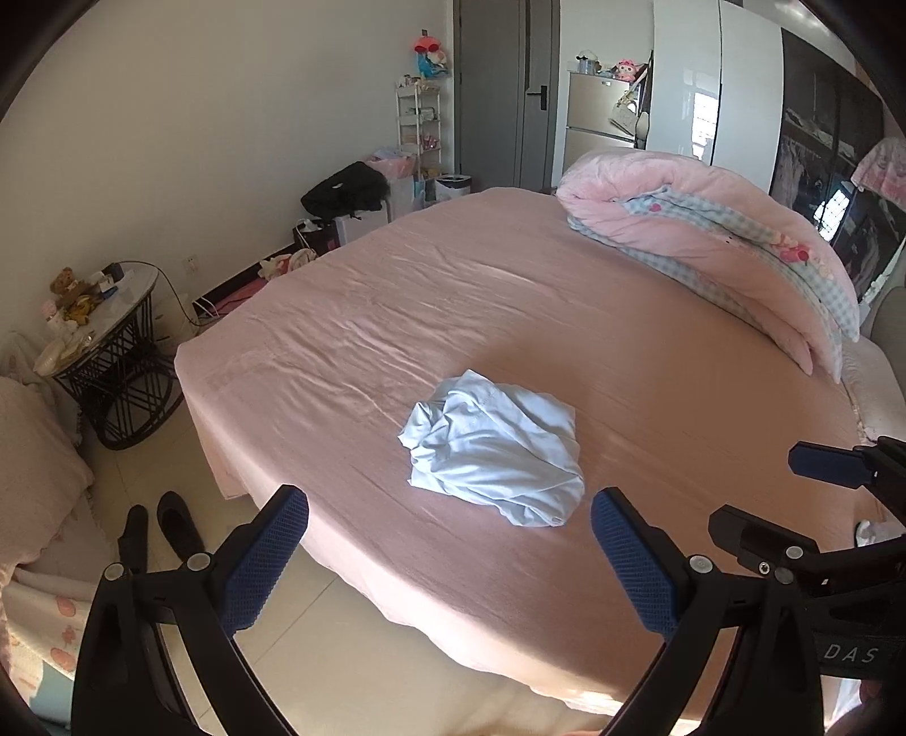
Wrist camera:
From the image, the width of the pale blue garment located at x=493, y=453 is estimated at 8.0 inches.
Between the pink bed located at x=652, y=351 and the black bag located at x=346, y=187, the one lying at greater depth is the black bag.
